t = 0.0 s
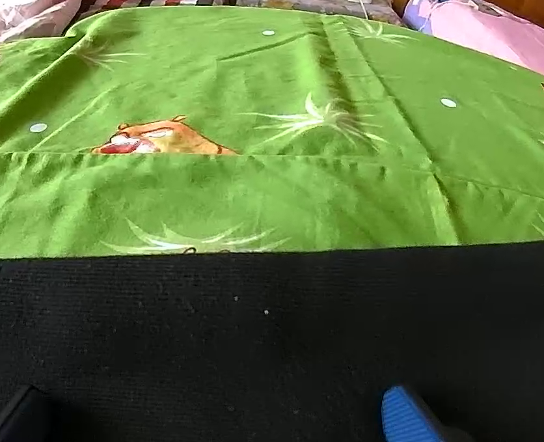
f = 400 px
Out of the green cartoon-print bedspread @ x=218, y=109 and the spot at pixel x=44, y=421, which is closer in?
The spot at pixel x=44, y=421.
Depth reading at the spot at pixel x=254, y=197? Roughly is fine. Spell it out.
Eighteen centimetres.
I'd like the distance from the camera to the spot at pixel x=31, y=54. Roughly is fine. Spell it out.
Twenty-seven centimetres.
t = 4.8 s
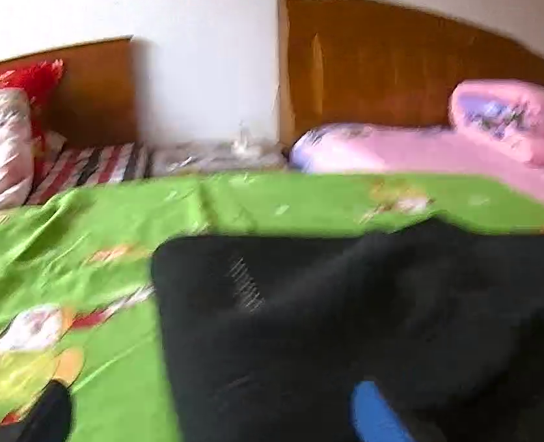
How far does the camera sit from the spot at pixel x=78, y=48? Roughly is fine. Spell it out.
One hundred thirty-nine centimetres.
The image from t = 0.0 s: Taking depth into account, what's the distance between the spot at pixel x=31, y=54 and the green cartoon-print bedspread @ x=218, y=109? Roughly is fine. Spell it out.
Nineteen centimetres.
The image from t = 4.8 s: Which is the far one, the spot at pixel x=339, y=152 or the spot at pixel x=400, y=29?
The spot at pixel x=400, y=29.
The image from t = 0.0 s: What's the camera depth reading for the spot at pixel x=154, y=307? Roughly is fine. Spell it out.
Eleven centimetres.
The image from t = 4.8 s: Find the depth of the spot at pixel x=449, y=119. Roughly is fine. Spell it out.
One hundred seventy-eight centimetres.
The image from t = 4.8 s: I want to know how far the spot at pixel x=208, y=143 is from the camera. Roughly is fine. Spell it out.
One hundred seventy-one centimetres.
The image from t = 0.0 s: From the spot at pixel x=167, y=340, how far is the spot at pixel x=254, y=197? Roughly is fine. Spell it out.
Nine centimetres.
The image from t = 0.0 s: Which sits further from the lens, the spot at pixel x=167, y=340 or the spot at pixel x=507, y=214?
The spot at pixel x=507, y=214.
